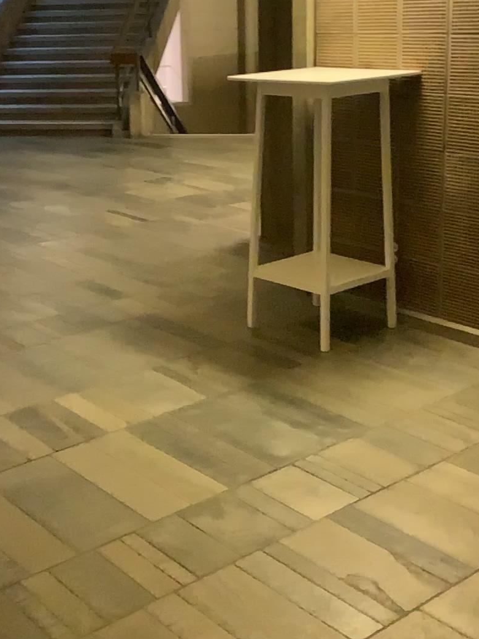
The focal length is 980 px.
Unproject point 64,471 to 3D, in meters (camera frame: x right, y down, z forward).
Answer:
(-0.58, 0.50, 3.25)

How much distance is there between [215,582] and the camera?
8.73 ft

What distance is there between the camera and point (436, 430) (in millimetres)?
3526

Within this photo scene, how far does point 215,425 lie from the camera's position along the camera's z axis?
11.8 feet

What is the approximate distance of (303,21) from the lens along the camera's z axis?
4714 mm

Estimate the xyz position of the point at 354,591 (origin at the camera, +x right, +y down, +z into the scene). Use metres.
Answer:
(0.29, 0.69, 2.62)

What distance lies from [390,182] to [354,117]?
34cm

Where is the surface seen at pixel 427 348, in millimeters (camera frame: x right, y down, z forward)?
(809, 117, 4309)

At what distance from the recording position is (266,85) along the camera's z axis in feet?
13.8

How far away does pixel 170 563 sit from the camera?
108 inches

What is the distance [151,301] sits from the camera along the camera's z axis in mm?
4929

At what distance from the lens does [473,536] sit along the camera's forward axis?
2.86 metres

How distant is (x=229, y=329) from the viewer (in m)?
4.56
